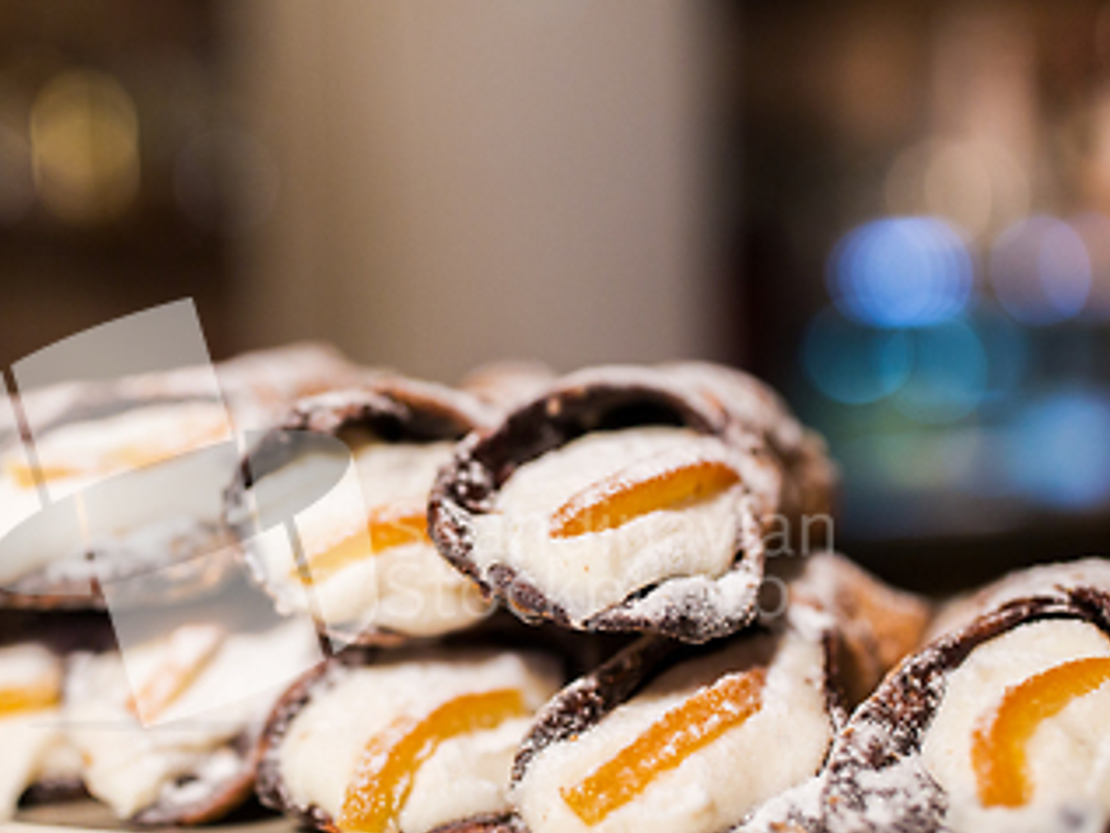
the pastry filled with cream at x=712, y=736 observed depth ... 41.0 centimetres.
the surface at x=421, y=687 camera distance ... 45.4 centimetres.
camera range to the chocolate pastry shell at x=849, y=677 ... 45.1 centimetres.
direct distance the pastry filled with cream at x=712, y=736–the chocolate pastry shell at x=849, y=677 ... 5.6 centimetres.
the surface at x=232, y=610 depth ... 49.6 centimetres.
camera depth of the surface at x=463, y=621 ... 45.7 centimetres.
